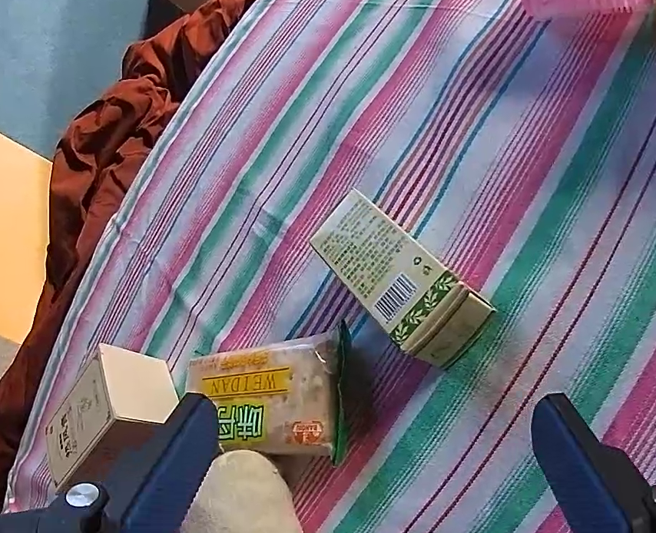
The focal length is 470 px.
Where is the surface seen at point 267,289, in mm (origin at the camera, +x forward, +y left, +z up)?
(245, 32, -12)

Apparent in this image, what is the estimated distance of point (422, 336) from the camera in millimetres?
147

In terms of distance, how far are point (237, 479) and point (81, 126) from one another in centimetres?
49.8

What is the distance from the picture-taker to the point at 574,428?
88mm

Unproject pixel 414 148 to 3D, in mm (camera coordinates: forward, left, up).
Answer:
(217, -40, 56)

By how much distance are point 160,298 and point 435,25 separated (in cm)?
24.2

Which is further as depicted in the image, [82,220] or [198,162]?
[82,220]

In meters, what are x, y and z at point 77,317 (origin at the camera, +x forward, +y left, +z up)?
(0.379, 0.226, -0.045)

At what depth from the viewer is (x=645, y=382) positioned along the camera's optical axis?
122 mm

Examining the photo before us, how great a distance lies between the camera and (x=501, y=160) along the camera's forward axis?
0.18 meters

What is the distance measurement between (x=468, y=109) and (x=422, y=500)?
6.60 inches

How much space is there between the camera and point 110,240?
1.254ft

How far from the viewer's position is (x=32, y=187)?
0.76m

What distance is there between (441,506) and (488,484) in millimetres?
20

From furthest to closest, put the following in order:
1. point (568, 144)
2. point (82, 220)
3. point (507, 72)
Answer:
point (82, 220)
point (507, 72)
point (568, 144)

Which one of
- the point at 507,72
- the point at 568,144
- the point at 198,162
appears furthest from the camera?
the point at 198,162

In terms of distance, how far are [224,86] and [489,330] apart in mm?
286

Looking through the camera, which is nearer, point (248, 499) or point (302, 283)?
point (248, 499)

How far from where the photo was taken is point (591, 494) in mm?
72

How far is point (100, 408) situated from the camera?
0.22 m

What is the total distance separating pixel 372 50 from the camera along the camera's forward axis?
0.26 m

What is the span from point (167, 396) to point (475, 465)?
18.1 centimetres

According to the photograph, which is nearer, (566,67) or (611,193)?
(611,193)
